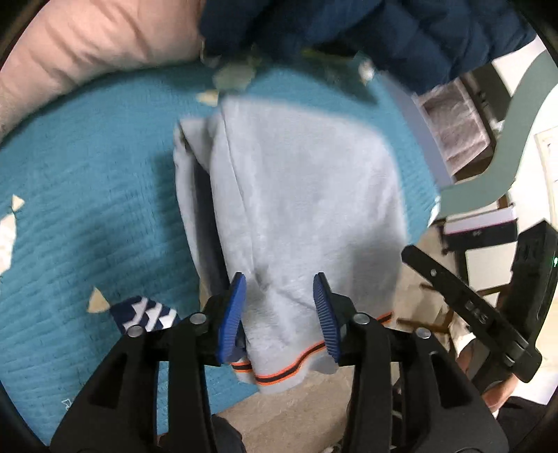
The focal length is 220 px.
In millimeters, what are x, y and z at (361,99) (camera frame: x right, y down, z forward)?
(222, -340, 477)

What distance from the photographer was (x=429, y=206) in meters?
0.516

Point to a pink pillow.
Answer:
(87, 45)

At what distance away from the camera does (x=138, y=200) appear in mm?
246

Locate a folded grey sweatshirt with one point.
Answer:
(300,194)

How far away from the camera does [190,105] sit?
0.304 meters

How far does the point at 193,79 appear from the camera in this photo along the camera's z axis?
1.023ft

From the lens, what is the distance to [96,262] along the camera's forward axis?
0.664ft

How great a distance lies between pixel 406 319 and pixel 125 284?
1.640 meters

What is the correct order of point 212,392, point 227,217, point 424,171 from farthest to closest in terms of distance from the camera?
point 424,171 → point 212,392 → point 227,217

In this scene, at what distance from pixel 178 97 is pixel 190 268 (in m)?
0.289

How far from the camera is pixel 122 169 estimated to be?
0.792ft

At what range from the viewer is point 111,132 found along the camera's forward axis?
0.237 meters

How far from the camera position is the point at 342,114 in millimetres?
429

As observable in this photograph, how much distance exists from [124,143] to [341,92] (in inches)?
19.22

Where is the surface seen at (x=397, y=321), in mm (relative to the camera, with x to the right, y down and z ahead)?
(843, 687, 1250)

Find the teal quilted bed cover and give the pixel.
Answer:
(87,194)

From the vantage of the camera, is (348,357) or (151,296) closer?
(348,357)

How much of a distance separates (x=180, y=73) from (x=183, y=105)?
88mm

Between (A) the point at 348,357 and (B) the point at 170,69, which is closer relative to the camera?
(A) the point at 348,357
